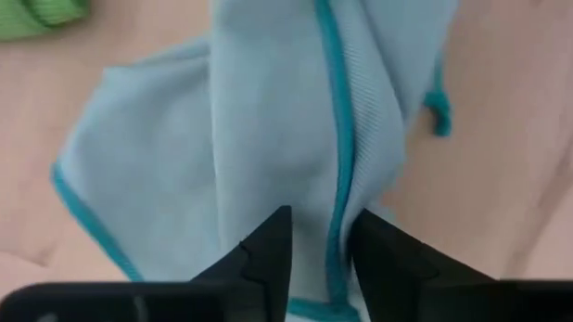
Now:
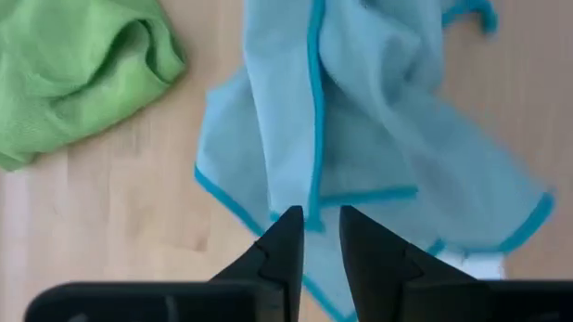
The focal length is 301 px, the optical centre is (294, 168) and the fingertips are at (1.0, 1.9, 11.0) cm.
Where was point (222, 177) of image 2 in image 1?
[92, 190]
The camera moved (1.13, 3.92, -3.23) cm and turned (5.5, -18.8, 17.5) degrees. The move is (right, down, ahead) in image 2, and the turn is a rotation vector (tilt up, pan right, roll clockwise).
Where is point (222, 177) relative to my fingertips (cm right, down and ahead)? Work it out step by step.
Same point in image 1: (92, 190)
Lens distortion: small
With the camera's turn undone = (92, 190) rotated by (-5.5, 18.8, -17.5) degrees = (227, 253)
Disparity in y = 253 - 177 = 76 px
Pixels from centre = 253 - 168 = 85 px
Depth = (focal length * move down - pixels from centre * move ahead) / disparity = (301 * 3.92 - 85 * (-3.23)) / 76 = (1179.92 - (-274.55)) / 76 = 1454.47 / 76 = 19.1 cm
Right of the camera = (x - centre x) * depth / focal length = (222 - 294) * 19.1 / 301 = -4.6 cm
Down from the camera = (y - centre y) * depth / focal length = (177 - 168) * 19.1 / 301 = 0.6 cm
Offset = (right, down, depth) - fingertips = (-4.6, 0.6, 19.1) - (1.0, 1.9, 11.0) = (-5.6, -1.3, 8.1) cm
Between the fingers? no
